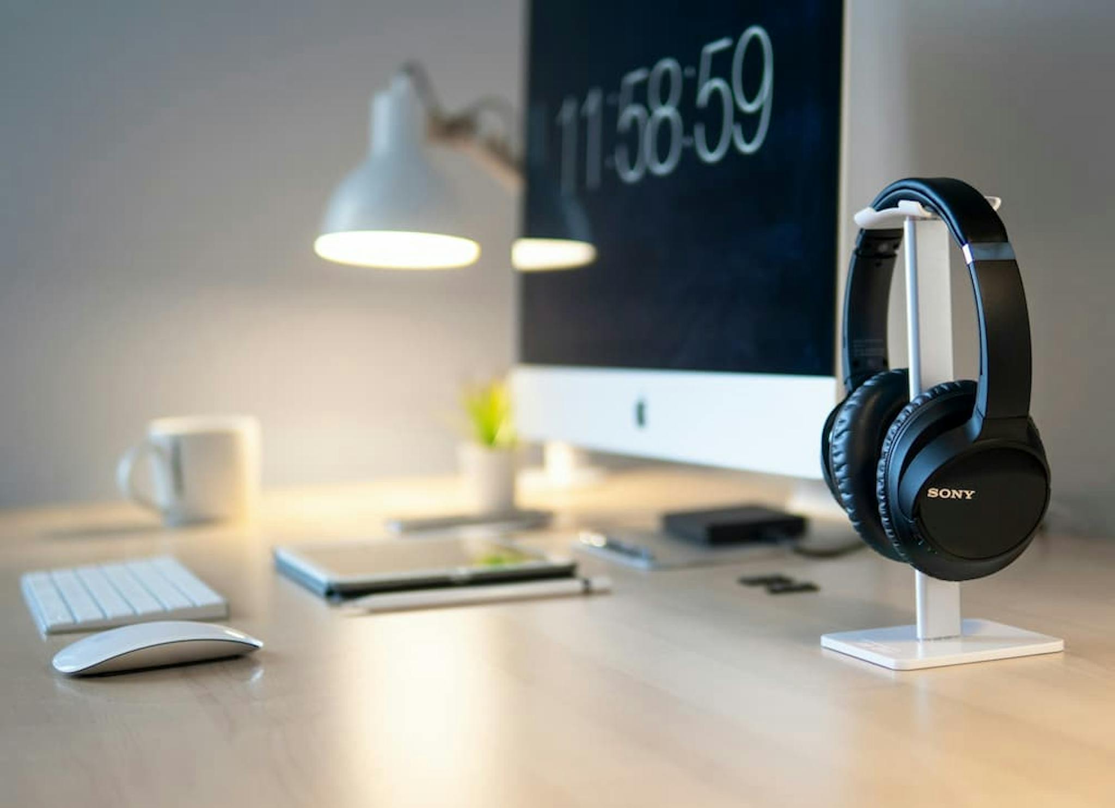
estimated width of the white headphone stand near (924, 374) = 12 centimeters
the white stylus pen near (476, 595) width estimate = 1 centimeter
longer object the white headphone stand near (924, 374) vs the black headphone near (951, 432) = The white headphone stand
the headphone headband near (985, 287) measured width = 13 centimeters
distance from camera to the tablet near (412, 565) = 118 centimeters
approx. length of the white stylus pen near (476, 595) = 16 centimeters
